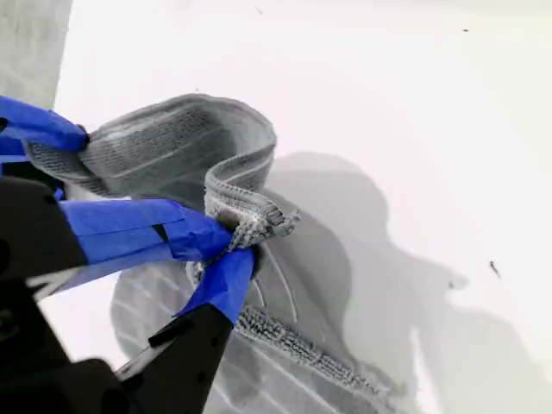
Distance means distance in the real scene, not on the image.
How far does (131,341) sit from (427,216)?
0.969ft

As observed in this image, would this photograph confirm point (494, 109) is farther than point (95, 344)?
No

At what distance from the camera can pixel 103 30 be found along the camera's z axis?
1.331ft

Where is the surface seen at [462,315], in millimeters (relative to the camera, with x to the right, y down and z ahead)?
(92, 54, 196)

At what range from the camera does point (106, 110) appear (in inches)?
15.62

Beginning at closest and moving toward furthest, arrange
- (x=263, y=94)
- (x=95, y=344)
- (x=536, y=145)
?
(x=536, y=145)
(x=263, y=94)
(x=95, y=344)

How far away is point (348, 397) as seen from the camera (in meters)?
0.219

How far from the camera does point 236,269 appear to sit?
11.9cm

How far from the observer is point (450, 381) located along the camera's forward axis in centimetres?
19.5

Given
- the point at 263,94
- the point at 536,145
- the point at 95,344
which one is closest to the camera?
the point at 536,145

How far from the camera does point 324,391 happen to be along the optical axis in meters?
0.228

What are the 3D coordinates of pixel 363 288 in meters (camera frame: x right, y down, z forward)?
(0.049, 0.047, 0.227)

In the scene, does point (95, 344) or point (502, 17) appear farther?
point (95, 344)

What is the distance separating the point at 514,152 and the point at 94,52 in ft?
1.331

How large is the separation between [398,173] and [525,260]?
7.4 centimetres

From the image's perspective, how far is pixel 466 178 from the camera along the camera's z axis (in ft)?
0.649

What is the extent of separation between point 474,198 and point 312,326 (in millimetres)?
116

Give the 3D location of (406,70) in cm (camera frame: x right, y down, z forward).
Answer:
(7.0, -7.5, 21.6)

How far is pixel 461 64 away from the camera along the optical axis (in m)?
0.199

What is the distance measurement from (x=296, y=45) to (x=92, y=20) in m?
0.279

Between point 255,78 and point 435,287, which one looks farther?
point 255,78

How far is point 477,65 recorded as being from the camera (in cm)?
19.5

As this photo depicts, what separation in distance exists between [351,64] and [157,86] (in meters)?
0.191
